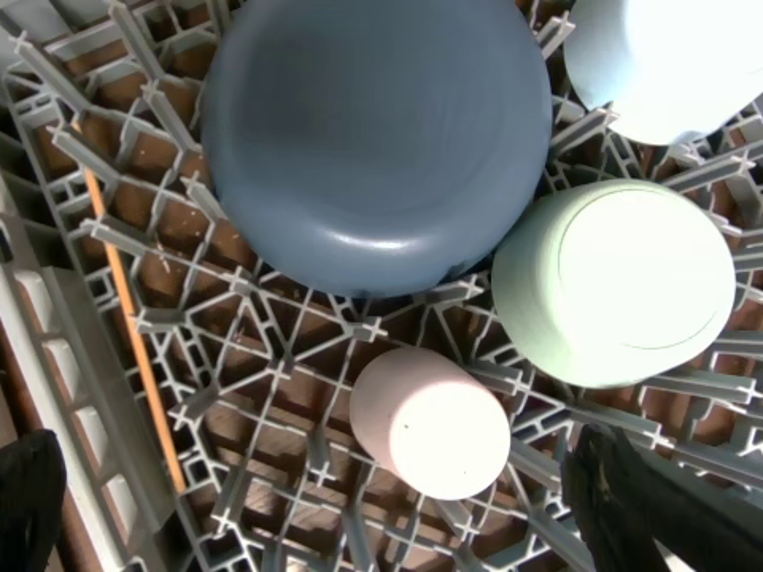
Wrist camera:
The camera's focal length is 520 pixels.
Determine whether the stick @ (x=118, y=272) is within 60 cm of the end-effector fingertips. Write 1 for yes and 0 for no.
1
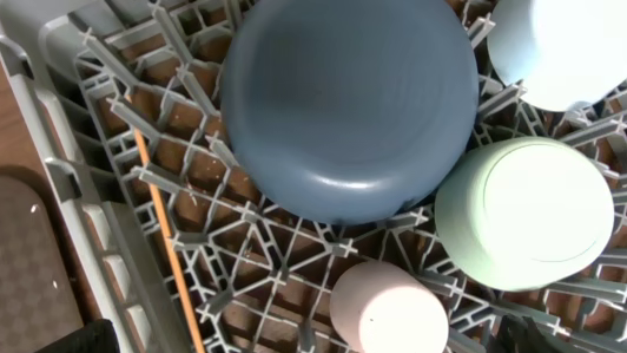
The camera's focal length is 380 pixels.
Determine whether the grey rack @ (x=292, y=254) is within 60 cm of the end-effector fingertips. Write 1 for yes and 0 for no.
1
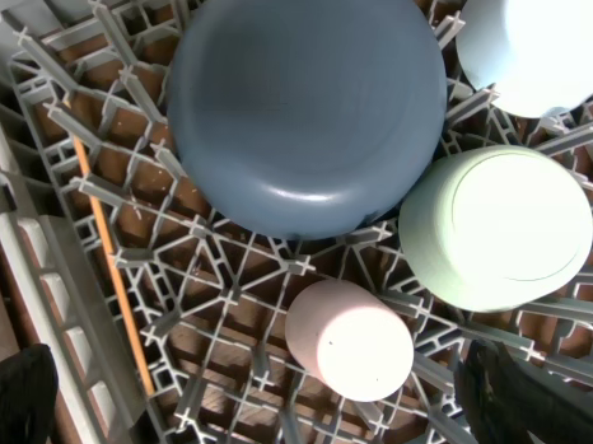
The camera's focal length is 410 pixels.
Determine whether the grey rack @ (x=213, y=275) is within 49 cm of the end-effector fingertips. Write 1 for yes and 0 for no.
1
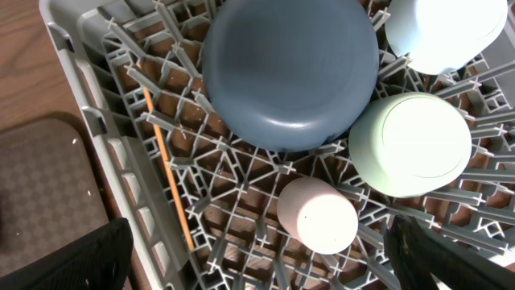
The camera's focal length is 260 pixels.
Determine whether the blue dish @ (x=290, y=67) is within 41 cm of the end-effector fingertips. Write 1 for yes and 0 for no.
1
